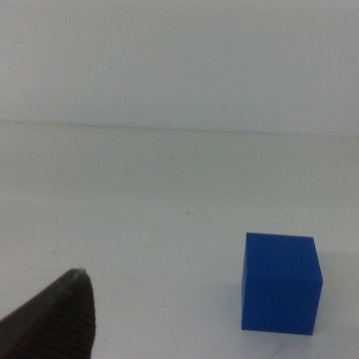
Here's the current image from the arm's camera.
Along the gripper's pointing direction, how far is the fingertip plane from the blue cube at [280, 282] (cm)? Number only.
14.9
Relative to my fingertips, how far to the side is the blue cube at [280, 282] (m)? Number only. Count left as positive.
-0.041
